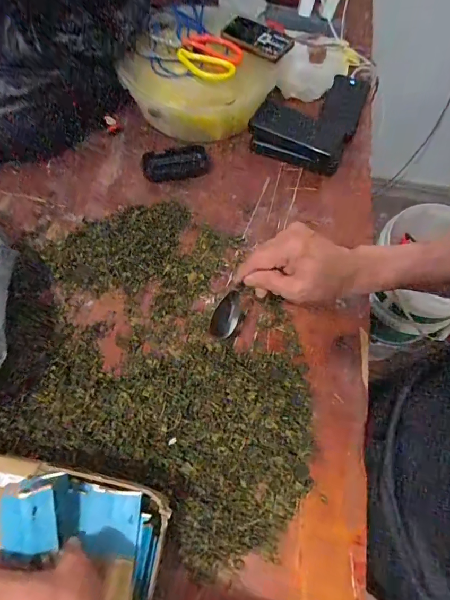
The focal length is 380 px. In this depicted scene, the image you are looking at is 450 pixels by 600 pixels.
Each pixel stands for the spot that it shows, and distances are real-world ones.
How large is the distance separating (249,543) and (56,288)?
0.41 meters

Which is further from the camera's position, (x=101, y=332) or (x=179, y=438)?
(x=101, y=332)

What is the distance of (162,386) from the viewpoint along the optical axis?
0.45m

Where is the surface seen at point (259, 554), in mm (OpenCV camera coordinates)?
(38, 280, 420)

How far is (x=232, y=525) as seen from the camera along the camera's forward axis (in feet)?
1.38

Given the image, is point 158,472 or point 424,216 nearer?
point 158,472

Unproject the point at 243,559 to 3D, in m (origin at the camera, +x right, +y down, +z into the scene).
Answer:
(0.020, 0.284, 0.418)

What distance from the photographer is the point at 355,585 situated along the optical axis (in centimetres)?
41.4

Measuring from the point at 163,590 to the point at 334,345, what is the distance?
1.139 feet

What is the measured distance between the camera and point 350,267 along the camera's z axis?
1.246 ft

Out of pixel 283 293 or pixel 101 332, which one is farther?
pixel 101 332

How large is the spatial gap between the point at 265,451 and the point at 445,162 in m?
1.44

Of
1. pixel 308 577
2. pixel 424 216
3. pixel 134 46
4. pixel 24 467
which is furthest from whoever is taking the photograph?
pixel 424 216

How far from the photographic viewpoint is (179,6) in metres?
0.69

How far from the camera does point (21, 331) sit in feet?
1.59

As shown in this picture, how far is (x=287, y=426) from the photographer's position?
0.46 meters

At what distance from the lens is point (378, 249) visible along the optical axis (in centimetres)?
39.5

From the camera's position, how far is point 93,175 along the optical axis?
0.63m

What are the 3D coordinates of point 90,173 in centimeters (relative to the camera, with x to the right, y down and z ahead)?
(-22.4, -21.1, 62.7)

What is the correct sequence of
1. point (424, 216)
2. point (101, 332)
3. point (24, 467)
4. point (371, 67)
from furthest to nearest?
point (424, 216), point (371, 67), point (101, 332), point (24, 467)

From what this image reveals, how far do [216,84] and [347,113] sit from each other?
1.211ft

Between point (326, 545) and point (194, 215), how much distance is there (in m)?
0.48

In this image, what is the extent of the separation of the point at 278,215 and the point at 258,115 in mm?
177
